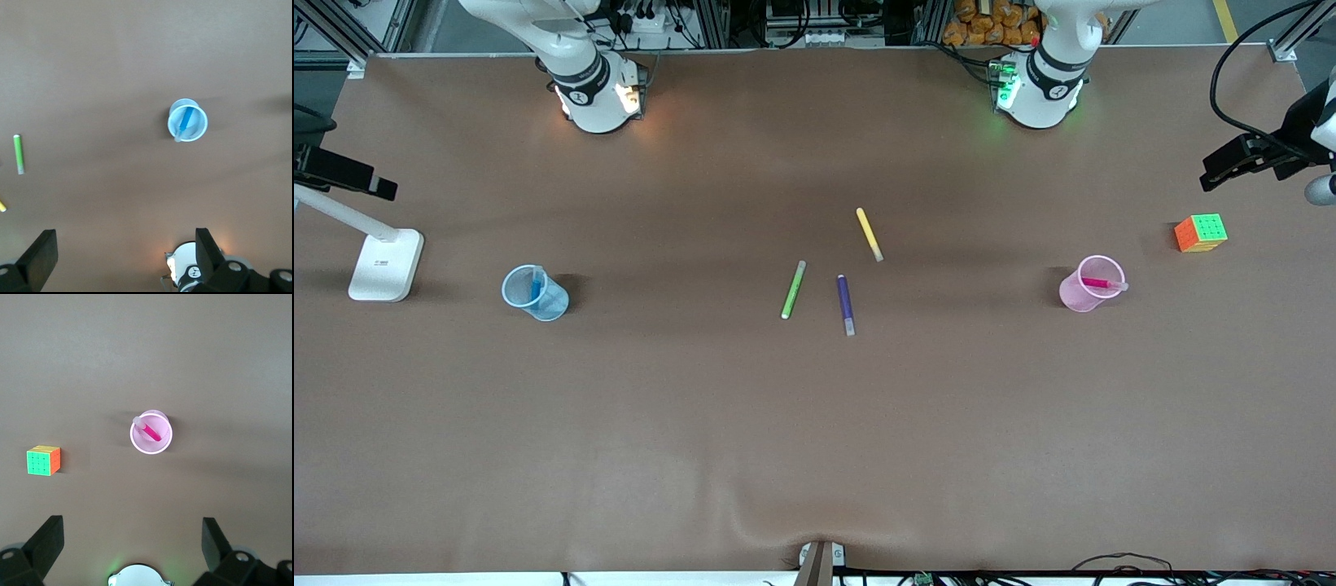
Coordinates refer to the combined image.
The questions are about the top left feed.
Input: Checking: how far is the blue cup at [204, 125] from my camera right now (centimetres)?
Output: Looking through the camera, the blue cup at [204, 125] is about 56.2 cm away.
Input: Judging from the image, how far is the blue cup at [204, 125] from point [25, 63] (centimetres)?
Output: The 3D distance between the blue cup at [204, 125] and point [25, 63] comes to 50.7 cm.
Input: How far is point [282, 274] to point [59, 131] (centimetres)?
Output: distance from point [282, 274] to point [59, 131] is roughly 68.4 cm
Input: Now determine: point [96, 283] or point [25, 63], which is farther from the camera?
Output: Of point [96, 283] and point [25, 63], the more remote from the camera is point [96, 283].
Input: point [291, 207] further than 100 cm from cam
Output: nope
Input: Tell me how far into the scene point [274, 196] sits, measured from the camera. Give it in centimetres.
Output: From where the picture was taken, point [274, 196] is about 70.2 cm away.
